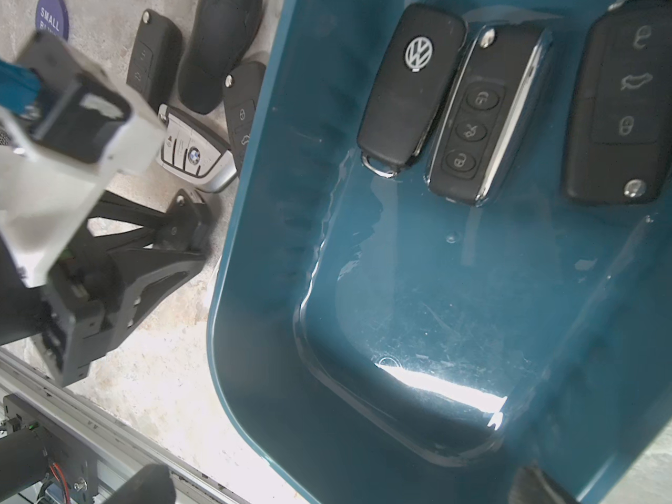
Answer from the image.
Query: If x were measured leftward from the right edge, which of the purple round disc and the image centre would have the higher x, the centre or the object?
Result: the object
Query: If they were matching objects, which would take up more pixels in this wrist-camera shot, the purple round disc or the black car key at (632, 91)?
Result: the black car key
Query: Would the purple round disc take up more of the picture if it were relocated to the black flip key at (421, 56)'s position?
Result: yes
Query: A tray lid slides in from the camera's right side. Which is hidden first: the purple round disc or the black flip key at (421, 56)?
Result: the black flip key
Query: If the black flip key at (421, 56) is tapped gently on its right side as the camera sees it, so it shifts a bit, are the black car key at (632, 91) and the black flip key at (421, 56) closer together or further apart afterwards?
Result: further apart
